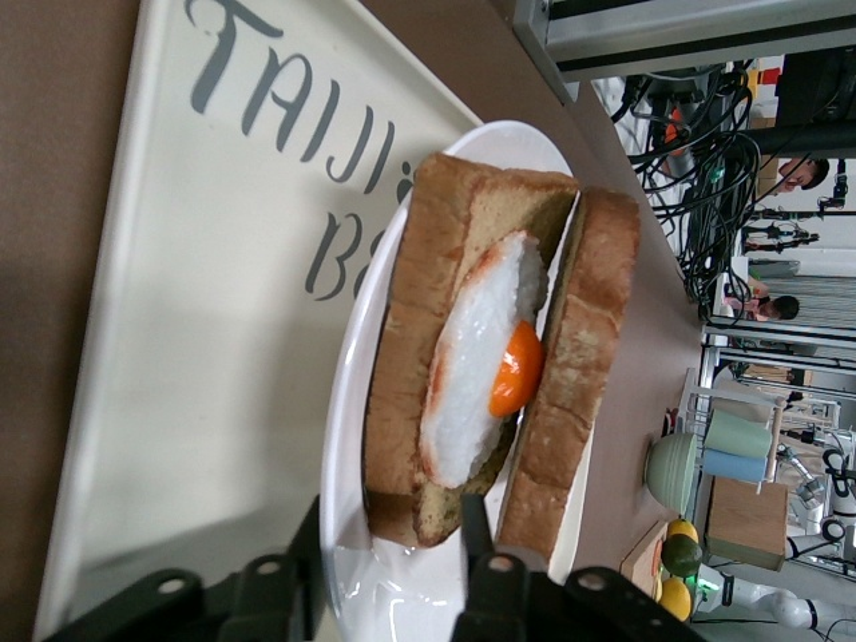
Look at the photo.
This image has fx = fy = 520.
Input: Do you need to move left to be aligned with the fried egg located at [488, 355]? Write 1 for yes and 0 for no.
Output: 0
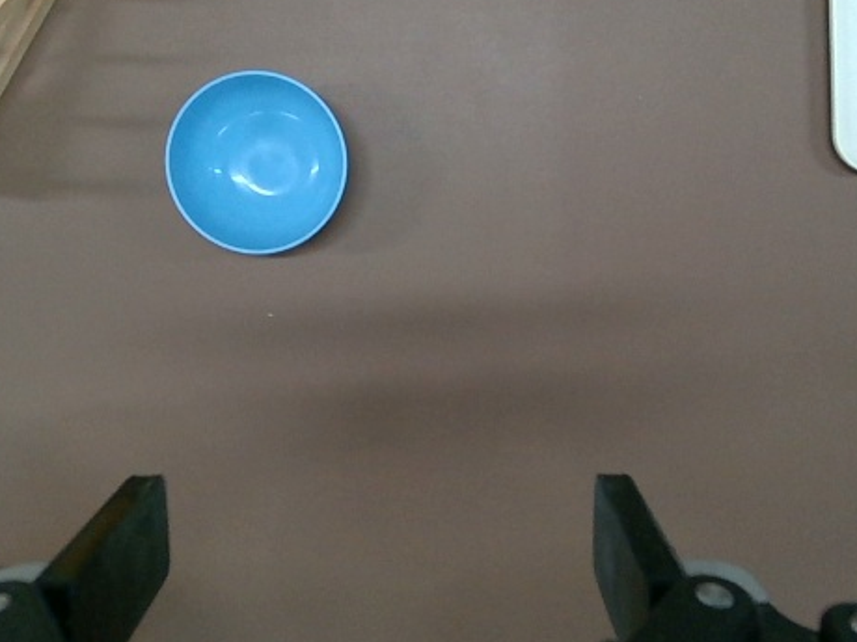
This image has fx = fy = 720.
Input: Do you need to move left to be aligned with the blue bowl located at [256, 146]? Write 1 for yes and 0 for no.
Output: 1
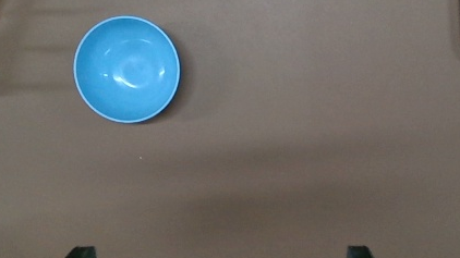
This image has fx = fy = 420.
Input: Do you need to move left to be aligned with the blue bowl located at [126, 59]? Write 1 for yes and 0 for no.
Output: 1
